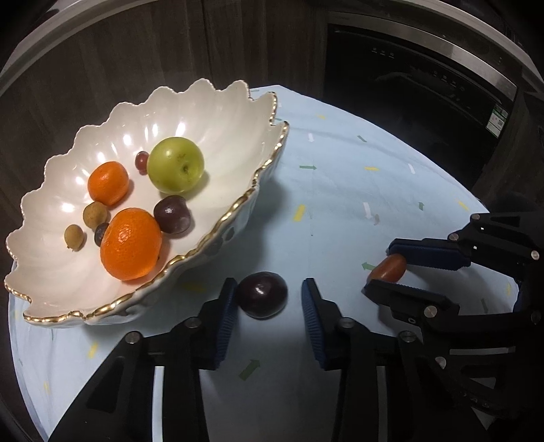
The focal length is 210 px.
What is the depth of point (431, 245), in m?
0.10
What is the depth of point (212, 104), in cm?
19.8
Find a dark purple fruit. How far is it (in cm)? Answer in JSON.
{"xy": [261, 293], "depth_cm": 10.5}
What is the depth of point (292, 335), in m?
0.11
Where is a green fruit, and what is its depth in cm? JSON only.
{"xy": [176, 160], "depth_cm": 13.8}
